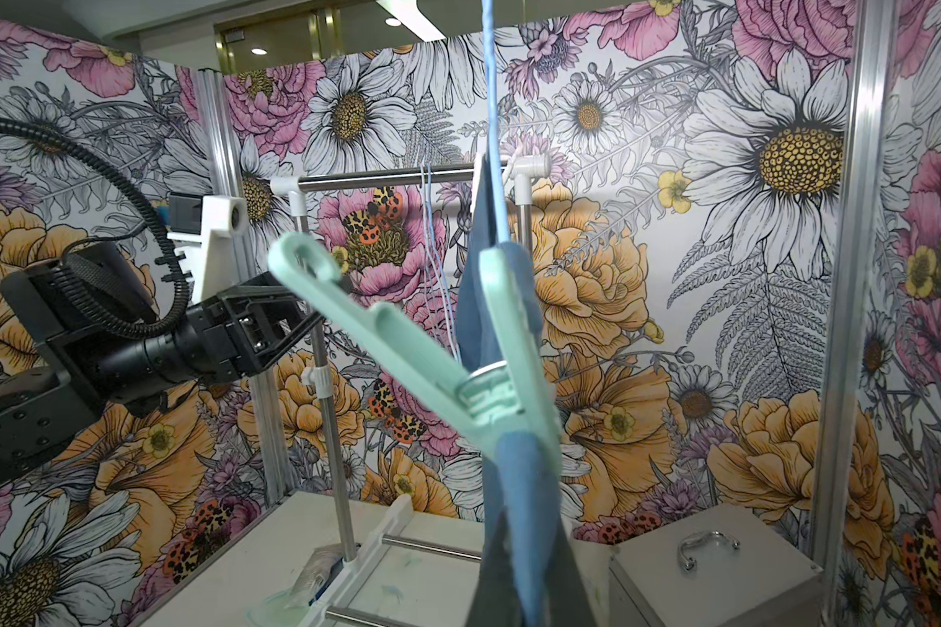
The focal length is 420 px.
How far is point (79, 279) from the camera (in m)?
0.32
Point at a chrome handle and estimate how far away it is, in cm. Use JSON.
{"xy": [700, 538], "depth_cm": 62.6}
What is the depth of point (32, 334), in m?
0.31
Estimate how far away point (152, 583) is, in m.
0.81
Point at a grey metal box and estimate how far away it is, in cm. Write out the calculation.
Position in the image: (749, 592)
Edges: (610, 570), (820, 570)
Apparent size = 820 − 610 = 210 px
True size ≈ 28.7 cm
Distance = focal length × true size ÷ apparent size = 420 × 28.7 ÷ 210 = 57.4 cm
